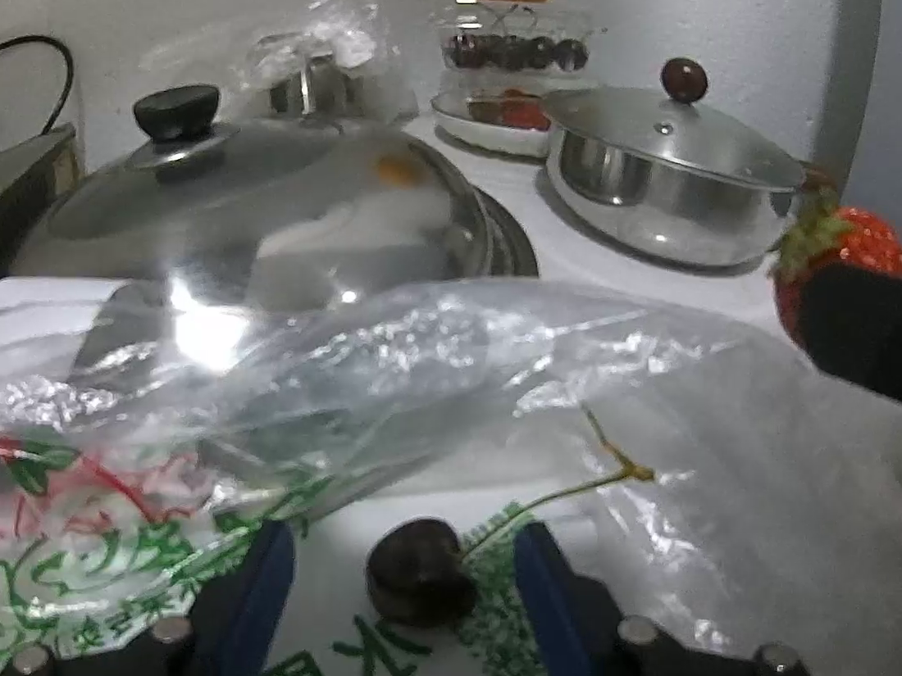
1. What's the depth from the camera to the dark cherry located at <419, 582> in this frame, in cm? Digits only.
11.3
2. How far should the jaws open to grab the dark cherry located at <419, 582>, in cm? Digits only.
2.4
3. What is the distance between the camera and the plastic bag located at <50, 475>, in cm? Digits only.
11.0
